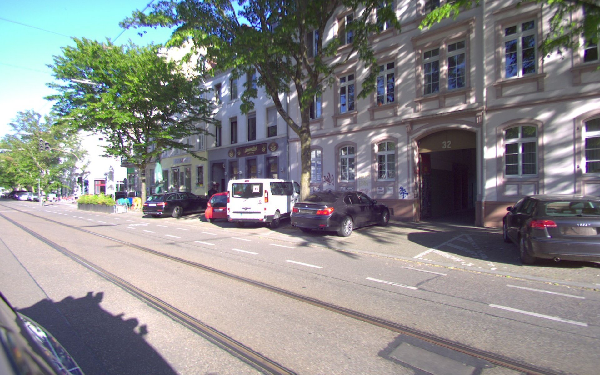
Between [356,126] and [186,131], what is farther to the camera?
[186,131]

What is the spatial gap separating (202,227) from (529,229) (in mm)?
11897

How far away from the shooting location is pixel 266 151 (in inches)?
811

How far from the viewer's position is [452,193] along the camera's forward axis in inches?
708

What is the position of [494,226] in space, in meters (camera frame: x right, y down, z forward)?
(7.47, 1.46, 11.68)

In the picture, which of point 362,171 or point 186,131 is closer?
point 362,171

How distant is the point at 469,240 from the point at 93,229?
46.7 feet

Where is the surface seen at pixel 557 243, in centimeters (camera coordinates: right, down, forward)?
(487, 103, 579)

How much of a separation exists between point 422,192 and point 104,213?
21911mm

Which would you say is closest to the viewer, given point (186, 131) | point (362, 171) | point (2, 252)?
point (2, 252)

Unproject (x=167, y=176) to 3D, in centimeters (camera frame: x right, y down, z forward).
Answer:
(-1307, -97, 3176)

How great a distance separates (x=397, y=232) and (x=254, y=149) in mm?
12655

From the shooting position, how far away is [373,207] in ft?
38.5

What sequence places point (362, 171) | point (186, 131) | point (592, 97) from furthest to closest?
1. point (186, 131)
2. point (362, 171)
3. point (592, 97)

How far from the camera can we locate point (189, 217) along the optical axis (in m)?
19.7

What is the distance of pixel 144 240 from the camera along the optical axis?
992cm

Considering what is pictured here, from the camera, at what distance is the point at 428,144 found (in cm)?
1402

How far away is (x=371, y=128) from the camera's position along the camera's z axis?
15232 millimetres

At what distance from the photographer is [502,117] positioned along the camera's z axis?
11.6 metres

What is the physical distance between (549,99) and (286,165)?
12867 millimetres

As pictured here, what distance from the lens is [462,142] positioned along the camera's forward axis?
42.9 feet

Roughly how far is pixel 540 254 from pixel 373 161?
958 centimetres

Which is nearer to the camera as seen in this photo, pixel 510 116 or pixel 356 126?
pixel 510 116
